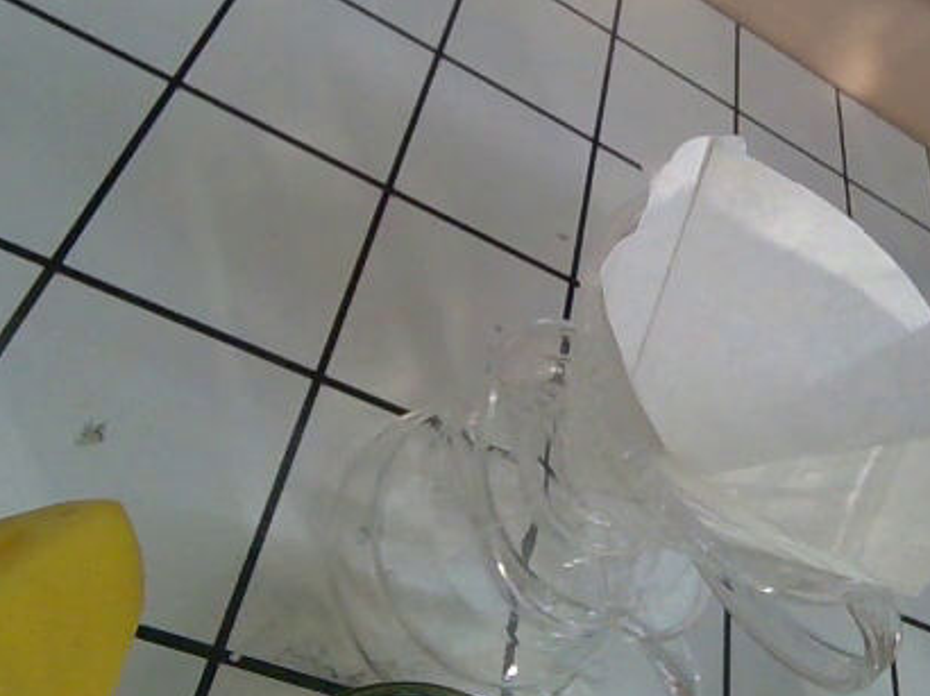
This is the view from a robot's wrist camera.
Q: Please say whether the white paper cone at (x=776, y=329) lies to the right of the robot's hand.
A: yes
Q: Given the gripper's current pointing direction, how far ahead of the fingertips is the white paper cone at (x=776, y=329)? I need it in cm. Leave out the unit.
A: 13.1
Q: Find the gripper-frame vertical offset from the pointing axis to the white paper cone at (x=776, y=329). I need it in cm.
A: 5.9 down
